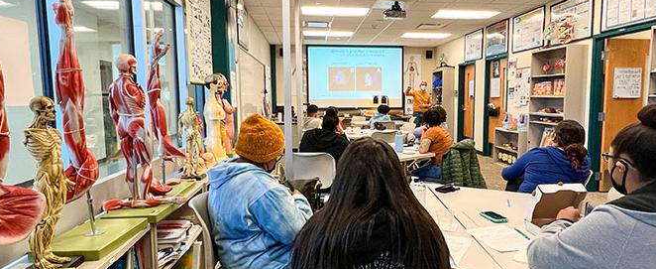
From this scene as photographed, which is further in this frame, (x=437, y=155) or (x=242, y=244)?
(x=437, y=155)

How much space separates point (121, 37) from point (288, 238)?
1.89 metres

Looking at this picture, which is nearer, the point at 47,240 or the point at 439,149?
the point at 47,240

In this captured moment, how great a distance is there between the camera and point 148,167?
2.13 metres

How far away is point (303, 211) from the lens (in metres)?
1.91

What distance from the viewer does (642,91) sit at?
16.9 ft

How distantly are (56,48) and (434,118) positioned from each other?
320 cm

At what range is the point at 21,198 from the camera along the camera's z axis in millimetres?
1307

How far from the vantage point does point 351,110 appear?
1157 cm

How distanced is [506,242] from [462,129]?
8.84 meters

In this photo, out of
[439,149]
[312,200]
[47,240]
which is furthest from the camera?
[439,149]

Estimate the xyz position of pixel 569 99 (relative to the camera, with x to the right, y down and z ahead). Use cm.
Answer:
(312, -45, 553)

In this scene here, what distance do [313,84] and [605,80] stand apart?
287 inches

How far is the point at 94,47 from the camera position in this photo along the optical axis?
2570mm

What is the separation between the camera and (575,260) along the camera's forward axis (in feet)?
3.92

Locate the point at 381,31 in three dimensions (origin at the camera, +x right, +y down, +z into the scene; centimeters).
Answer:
(112, -213, 923)

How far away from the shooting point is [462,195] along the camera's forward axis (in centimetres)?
251

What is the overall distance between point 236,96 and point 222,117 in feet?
7.34

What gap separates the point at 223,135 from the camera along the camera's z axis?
11.1 ft

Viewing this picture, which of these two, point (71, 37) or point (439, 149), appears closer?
point (71, 37)

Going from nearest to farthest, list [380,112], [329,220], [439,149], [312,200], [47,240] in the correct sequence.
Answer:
[329,220] < [47,240] < [312,200] < [439,149] < [380,112]

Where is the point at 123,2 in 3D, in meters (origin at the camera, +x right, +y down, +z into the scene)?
(-1.28, -0.83, 2.94)

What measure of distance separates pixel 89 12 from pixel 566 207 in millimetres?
2660
